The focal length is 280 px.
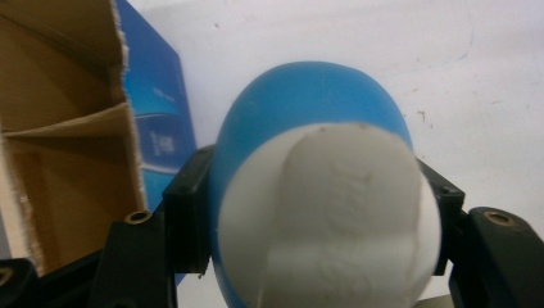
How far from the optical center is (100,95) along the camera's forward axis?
0.34 m

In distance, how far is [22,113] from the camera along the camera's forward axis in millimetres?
224

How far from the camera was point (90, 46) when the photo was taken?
0.30 meters

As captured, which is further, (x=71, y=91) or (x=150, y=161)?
(x=71, y=91)

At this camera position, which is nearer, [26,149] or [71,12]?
[26,149]

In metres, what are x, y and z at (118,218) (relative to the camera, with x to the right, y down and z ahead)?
(-0.177, 0.074, 0.319)

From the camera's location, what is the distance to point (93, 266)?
7.0 centimetres

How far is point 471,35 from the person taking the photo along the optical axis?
35.7 cm

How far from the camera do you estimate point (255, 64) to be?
1.191ft

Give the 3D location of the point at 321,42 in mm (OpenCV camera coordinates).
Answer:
(64, -144, 361)

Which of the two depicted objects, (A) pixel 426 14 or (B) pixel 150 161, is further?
(A) pixel 426 14

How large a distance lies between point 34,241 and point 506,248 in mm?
286

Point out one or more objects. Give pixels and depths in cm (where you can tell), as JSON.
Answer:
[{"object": "white cap", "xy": [347, 212], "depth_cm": 5.7}, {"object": "bottle", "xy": [308, 109]}]

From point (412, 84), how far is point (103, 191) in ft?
1.29

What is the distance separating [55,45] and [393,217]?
342mm

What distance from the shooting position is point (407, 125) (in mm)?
361

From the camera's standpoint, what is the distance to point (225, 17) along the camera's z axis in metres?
0.36

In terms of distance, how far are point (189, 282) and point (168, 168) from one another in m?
0.20
